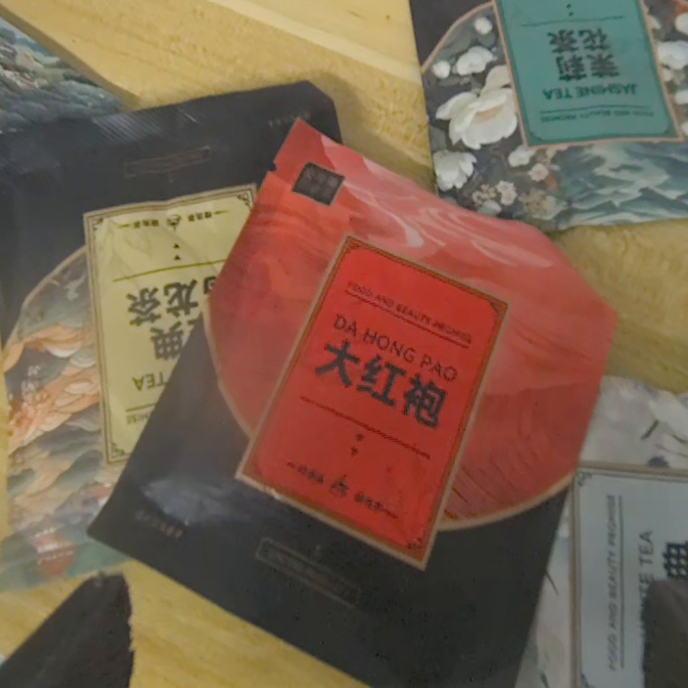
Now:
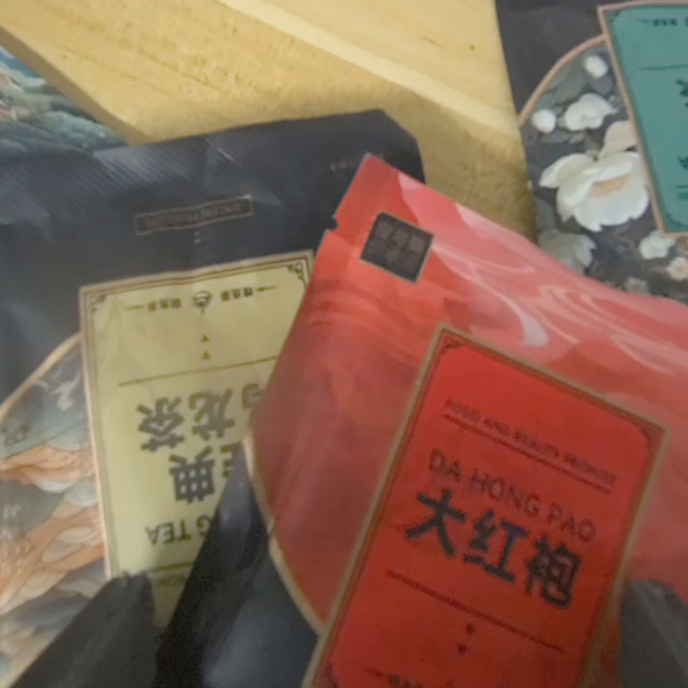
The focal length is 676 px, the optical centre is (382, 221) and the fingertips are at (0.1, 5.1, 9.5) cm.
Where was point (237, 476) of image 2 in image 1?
[197, 341]
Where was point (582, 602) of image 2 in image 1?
[446, 424]
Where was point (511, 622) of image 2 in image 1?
[392, 434]
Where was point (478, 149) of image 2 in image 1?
[390, 94]
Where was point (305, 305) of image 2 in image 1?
[250, 222]
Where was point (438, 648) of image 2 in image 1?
[336, 449]
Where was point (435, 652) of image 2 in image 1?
[334, 452]
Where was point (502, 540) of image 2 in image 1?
[386, 377]
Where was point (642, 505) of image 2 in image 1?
[492, 356]
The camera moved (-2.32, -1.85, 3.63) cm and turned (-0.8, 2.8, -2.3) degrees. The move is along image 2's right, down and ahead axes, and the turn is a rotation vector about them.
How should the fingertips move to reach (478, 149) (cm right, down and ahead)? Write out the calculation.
Match in image 1: (390, 94)
Lens distortion: small
Without the rotation = (390, 94) rotated by (0.8, -2.8, 2.3) degrees = (362, 84)
Shift in x = 362 - 478 = -116 px
Pixels from centre = 362 - 382 = -20 px
Depth = (focal length * move right - pixels from centre * move ahead) / shift = (676 * (-2.32) - (-20) * 3.63) / (-116) = (-1568.32 - (-72.6)) / (-116) = -1495.72 / (-116) = 12.9 cm
Right of the camera = (x - centre x) * depth / focal length = (478 - 382) * 12.9 / 676 = 1.8 cm
Down from the camera = (y - centre y) * depth / focal length = (149 - 221) * 12.9 / 676 = -1.4 cm
Offset = (right, down, depth) - fingertips = (1.8, -1.4, 12.9) - (0.1, 5.1, 9.5) = (1.7, -6.5, 3.4) cm
Between the fingers? no
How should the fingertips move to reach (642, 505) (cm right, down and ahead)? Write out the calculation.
Match in image 1: (492, 356)
Lens distortion: small
Without the rotation = (492, 356) rotated by (0.8, -2.8, 2.3) degrees = (453, 349)
Shift in x = 453 - 642 = -189 px
Pixels from centre = 453 - 382 = 71 px
Depth = (focal length * move right - pixels from centre * move ahead) / shift = (676 * (-2.32) - 71 * 3.63) / (-189) = (-1568.32 - 257.73) / (-189) = -1826.05 / (-189) = 9.7 cm
Right of the camera ~ 3.7 cm
Down from the camera ~ 3.8 cm
Offset = (right, down, depth) - fingertips = (3.7, 3.8, 9.7) - (0.1, 5.1, 9.5) = (3.6, -1.3, 0.2) cm
Between the fingers? maybe
